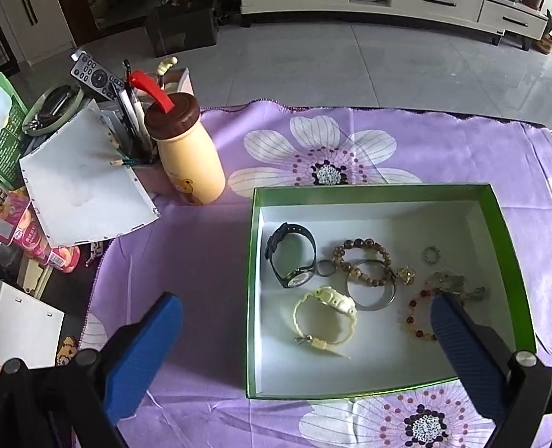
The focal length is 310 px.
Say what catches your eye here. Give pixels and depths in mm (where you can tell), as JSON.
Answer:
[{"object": "brown bead bracelet", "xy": [363, 262]}, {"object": "small ring", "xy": [431, 254]}, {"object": "red bead bracelet", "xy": [411, 317]}, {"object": "pen holder", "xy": [134, 125], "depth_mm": 360}, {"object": "yellow bottle", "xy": [187, 150], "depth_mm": 321}, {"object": "metal bangle", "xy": [372, 292]}]

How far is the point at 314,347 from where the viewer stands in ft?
0.981

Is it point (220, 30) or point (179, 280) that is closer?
point (179, 280)

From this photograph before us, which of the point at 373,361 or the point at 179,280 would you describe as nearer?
the point at 373,361

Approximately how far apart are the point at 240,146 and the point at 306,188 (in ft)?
0.591

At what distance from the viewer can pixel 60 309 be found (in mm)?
340

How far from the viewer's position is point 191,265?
35.7 cm

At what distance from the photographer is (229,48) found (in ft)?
4.667

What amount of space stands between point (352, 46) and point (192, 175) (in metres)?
1.402

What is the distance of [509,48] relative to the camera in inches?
54.61

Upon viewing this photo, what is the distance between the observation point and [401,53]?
1310mm

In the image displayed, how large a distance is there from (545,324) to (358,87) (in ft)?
3.840

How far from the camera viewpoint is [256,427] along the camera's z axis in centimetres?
26.2

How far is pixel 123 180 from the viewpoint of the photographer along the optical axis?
356 mm

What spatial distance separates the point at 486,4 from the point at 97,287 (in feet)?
7.163

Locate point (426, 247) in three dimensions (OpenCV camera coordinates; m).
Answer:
(0.182, 0.030, 0.339)

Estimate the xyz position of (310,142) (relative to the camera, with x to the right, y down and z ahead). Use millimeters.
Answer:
(50, -120, 440)
